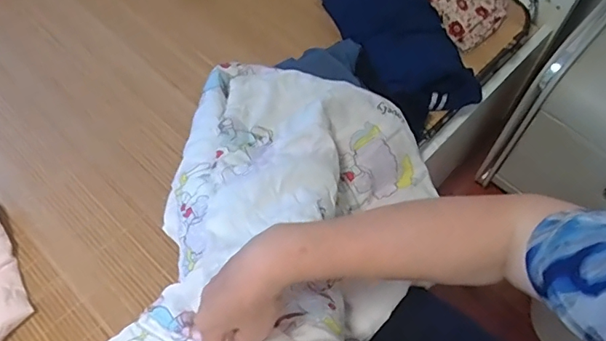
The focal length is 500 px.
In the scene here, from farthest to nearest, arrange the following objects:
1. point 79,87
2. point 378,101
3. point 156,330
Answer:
point 79,87, point 378,101, point 156,330

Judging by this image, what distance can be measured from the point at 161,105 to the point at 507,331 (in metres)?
0.675

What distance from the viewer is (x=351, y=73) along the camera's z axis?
2.884 feet

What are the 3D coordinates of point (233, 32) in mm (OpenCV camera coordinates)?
(-136, -274, 998)

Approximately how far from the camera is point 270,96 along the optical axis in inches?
32.34

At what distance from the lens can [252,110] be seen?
80.4cm

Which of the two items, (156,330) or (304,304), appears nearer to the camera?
(304,304)

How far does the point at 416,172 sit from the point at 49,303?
58.7 cm

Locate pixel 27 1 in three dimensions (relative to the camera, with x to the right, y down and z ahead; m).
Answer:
(-0.560, -0.346, 1.052)

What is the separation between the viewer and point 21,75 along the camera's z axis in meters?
0.951

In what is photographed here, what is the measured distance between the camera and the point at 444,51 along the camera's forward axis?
0.932m

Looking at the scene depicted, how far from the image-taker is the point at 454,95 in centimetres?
90.9

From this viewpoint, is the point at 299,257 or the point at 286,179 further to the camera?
the point at 286,179

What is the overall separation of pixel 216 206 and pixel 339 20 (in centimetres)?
50.9

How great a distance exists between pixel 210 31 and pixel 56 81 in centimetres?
29.8

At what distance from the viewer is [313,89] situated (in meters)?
0.826

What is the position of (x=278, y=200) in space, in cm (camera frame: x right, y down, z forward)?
(-3.1, 3.8, 64.3)

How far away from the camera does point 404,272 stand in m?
0.394

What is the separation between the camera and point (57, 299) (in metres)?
0.727

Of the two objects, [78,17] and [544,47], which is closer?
[78,17]

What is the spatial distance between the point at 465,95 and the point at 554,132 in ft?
0.723

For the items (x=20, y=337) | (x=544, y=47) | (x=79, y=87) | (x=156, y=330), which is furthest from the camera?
(x=544, y=47)
